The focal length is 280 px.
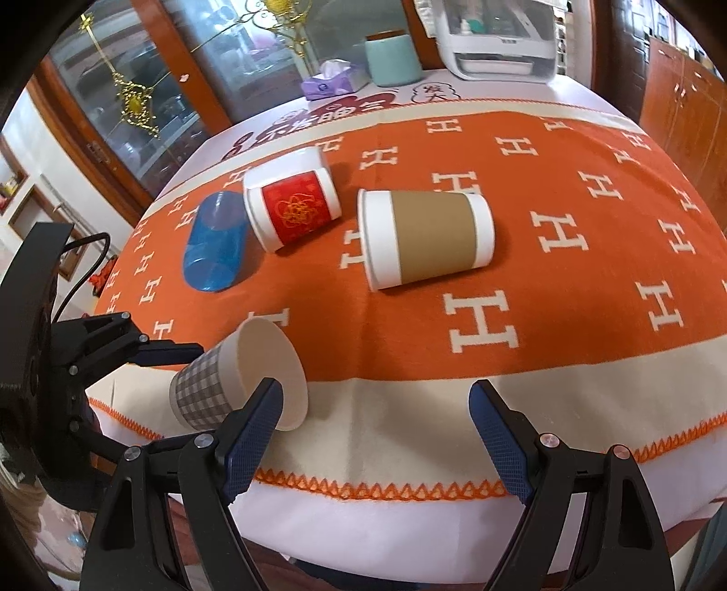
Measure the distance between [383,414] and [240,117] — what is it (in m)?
0.96

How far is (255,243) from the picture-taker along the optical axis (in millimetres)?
293

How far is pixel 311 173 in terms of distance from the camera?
0.23 meters

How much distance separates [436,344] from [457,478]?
0.300 ft

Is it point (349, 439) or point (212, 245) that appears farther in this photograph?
point (212, 245)

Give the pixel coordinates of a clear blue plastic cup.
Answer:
(216, 248)

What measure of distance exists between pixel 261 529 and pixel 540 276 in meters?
0.29

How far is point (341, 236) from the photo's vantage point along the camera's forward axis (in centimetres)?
25.9

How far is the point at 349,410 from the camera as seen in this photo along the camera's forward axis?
181mm

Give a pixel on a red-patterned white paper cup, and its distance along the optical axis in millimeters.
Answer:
(291, 205), 225 millimeters

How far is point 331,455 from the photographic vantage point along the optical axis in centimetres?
16.8

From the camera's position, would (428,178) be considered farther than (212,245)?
Yes

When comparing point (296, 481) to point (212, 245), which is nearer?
point (296, 481)

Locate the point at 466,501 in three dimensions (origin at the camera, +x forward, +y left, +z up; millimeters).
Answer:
(134, -56, -115)

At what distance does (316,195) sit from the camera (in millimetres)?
230

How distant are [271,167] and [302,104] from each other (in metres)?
0.47

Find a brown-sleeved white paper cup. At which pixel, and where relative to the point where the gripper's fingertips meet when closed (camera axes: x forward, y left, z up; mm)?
[427, 237], offset (37, -31, 83)

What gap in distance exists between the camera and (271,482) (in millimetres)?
167

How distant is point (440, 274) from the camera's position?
0.19 meters

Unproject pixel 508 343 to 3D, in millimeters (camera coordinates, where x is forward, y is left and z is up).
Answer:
(174, -91, -21)
